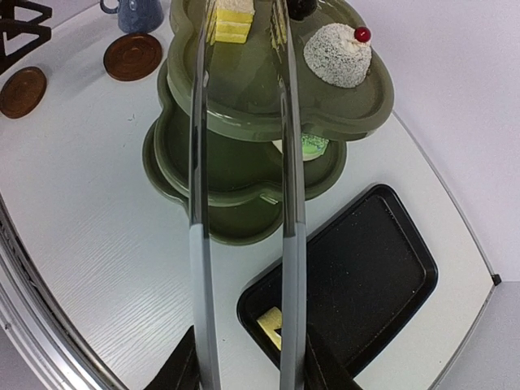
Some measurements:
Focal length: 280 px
Is the white cake near (336, 55) at a distance of less than 0.079 m from the tips of the gripper fingers? Return a boolean.
=> false
Could you tell me how far to the left or right the green cake near (312, 145) is from the fingers? Answer in meters.
=> right by 0.063 m
Report the distance the tray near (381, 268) lies ahead of the fingertips along the gripper's heading. Answer in meters.
=> roughly 0.283 m
Tell me how to nudge the arm so it's aiming right at the stand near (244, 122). Answer in meters.
=> left by 0.004 m, up by 0.055 m
Need to align with the yellow cake near (230, 20): what's my horizontal and vertical correction? Answer in meters.
=> left by 0.015 m, up by 0.123 m
Compute the up-down displacement of the green cake near (312, 145) from the gripper's pointing axis in the tool frame. Answer in meters.
=> up by 0.010 m
What's the along-axis gap between the gripper tips and the green cake near (312, 145)? Answer in meters.
=> roughly 0.214 m
How far should the end effector advance along its axis to be level with the stand? Answer in meters.
=> roughly 0.103 m
